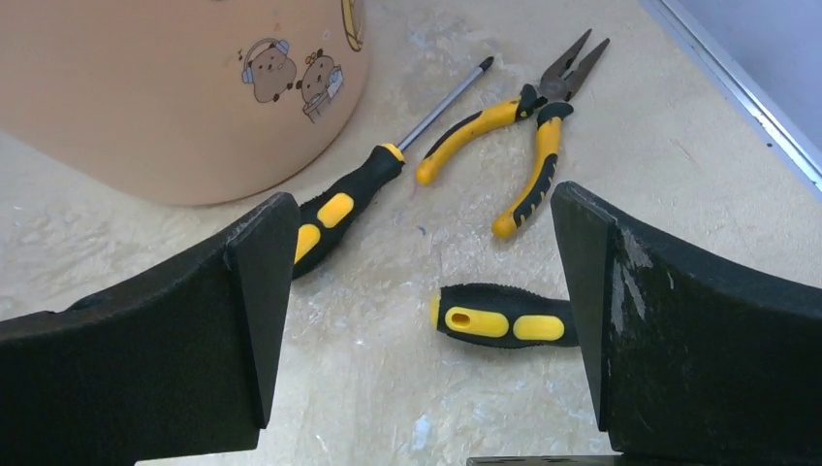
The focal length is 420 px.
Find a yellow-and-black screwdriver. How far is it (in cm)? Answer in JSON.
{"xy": [489, 315], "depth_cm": 21.5}
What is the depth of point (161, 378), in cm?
6.7
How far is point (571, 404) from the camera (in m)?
0.225
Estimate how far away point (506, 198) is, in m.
0.286
